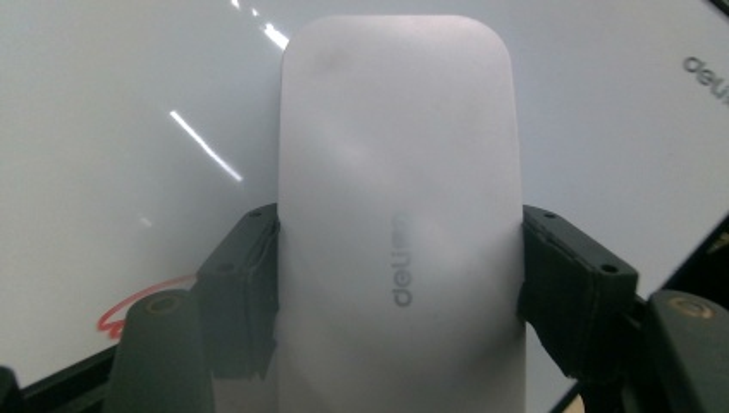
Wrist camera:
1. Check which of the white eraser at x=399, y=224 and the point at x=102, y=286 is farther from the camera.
point at x=102, y=286
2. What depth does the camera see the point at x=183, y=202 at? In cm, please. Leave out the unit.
12.7
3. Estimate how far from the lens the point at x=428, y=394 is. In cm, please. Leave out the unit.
8.5
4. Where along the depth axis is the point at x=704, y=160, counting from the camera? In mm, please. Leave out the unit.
127
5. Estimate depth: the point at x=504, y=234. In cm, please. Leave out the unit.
9.0
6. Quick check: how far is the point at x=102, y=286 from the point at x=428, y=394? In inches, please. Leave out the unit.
4.3
